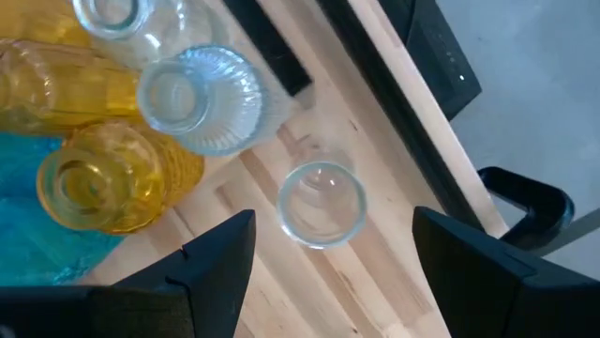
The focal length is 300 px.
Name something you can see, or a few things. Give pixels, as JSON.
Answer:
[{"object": "small clear vase", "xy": [322, 203]}]

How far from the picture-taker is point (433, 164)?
0.277 meters

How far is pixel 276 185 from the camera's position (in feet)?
0.999

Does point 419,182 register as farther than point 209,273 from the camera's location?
Yes

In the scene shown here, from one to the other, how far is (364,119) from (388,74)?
1.80 inches

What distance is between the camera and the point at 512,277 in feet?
0.199

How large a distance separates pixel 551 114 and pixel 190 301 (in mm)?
1363

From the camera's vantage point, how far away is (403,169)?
294mm

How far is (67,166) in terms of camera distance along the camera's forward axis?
0.158 meters

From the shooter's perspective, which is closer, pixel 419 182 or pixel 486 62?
pixel 419 182

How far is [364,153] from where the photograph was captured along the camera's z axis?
294 millimetres

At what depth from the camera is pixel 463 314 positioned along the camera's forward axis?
7.7 centimetres

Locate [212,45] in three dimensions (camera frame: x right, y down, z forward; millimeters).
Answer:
(-48, -63, 155)

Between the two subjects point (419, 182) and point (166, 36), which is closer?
point (166, 36)

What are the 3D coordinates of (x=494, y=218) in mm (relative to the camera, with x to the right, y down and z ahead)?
(179, 47, 287)

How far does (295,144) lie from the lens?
0.970 ft

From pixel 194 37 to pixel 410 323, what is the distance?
1.092 feet

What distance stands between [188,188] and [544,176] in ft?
4.284
